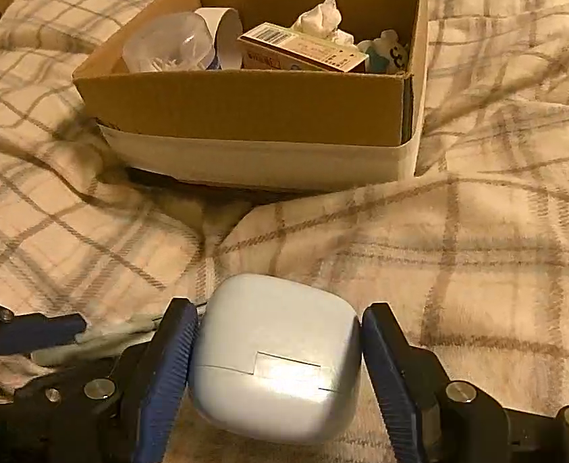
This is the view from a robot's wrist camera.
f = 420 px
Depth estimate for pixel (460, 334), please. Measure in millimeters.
138mm.
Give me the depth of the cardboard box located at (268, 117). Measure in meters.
0.217m.
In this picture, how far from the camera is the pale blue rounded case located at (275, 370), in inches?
4.0in.
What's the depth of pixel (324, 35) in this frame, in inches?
11.3in.
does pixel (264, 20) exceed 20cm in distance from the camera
Yes.
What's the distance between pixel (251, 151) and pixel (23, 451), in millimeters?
205mm.
